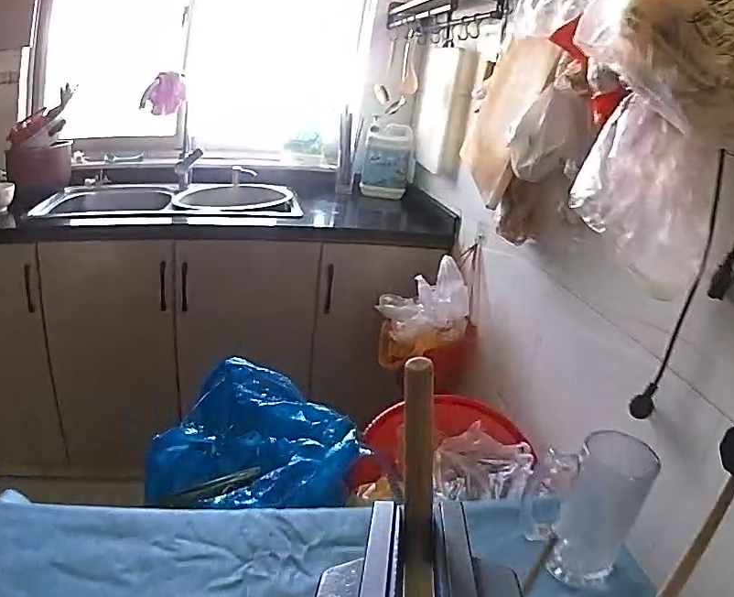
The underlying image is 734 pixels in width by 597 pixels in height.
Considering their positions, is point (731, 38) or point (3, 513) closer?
point (731, 38)

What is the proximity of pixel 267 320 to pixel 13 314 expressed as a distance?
0.702 m

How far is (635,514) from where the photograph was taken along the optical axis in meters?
0.479

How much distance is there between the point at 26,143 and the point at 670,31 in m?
1.644

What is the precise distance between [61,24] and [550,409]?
1.926 metres

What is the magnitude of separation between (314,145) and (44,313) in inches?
40.32

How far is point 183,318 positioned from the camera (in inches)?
54.89

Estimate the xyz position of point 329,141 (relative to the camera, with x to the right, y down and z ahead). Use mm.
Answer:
(-131, -536, 1872)

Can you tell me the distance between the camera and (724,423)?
57.4 centimetres

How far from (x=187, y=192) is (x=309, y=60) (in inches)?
25.19

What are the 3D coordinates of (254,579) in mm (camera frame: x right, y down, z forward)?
(-110, 258, 473)

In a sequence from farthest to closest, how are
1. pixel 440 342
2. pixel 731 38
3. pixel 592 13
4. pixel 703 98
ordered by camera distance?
pixel 440 342
pixel 592 13
pixel 703 98
pixel 731 38

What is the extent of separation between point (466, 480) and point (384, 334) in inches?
19.07

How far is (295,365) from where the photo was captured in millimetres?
1510

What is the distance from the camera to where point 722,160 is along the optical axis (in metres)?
0.580

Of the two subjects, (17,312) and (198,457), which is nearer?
(198,457)

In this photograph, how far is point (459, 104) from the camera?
143.4 centimetres

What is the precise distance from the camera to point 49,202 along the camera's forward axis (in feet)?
4.716

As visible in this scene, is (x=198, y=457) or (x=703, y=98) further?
(x=198, y=457)

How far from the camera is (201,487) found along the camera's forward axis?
76.9cm

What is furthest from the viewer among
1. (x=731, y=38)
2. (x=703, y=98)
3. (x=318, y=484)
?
(x=318, y=484)

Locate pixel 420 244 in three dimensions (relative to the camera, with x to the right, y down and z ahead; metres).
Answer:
(0.137, -0.142, 1.456)

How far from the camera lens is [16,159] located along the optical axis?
143.7 cm
